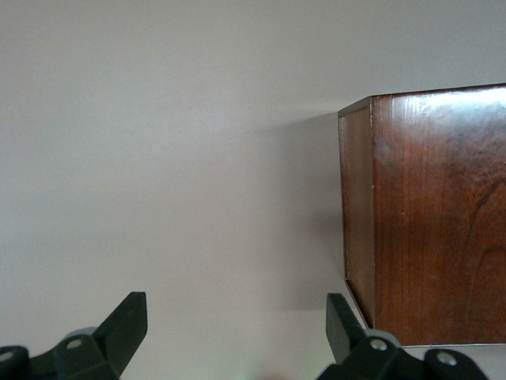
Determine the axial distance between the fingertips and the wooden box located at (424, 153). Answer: The wooden box located at (424, 153) lies ahead of the gripper tips, along the gripper axis, by 22 centimeters.
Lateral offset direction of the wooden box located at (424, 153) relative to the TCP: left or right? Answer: To bring the tool in line with the wooden box located at (424, 153), nudge it right.
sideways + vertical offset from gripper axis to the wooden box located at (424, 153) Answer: The in-plane displacement from the gripper axis to the wooden box located at (424, 153) amounts to 22 centimeters right and 9 centimeters up.
